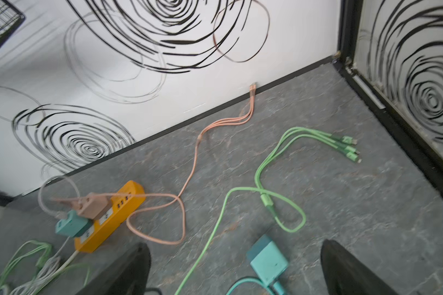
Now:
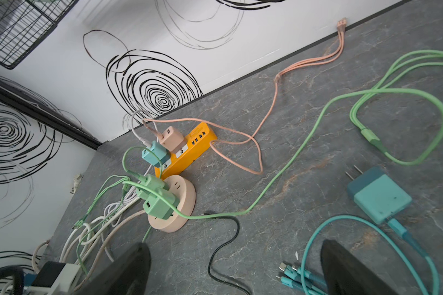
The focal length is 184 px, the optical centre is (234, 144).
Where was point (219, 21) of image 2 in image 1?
[143, 81]
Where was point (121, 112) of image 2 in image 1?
[38, 163]
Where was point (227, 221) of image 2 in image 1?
[151, 294]
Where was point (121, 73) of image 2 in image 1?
[34, 126]
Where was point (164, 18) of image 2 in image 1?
[81, 77]
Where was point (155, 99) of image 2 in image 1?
[80, 148]
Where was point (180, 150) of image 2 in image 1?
[104, 215]
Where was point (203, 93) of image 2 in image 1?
[136, 140]
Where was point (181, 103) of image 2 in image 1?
[113, 150]
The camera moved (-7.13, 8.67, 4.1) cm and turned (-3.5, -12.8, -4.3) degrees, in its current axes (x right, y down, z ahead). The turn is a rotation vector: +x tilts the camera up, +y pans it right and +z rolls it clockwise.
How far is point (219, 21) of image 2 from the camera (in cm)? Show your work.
Match in image 1: (143, 81)
Lens distortion: small, but non-square pixels can throw off triangulation
Estimated depth ≈ 42.9 cm
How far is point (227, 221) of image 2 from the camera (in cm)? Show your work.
Match in image 1: (151, 294)
Lens distortion: small, but non-square pixels can throw off triangulation
Estimated depth ≈ 30.4 cm
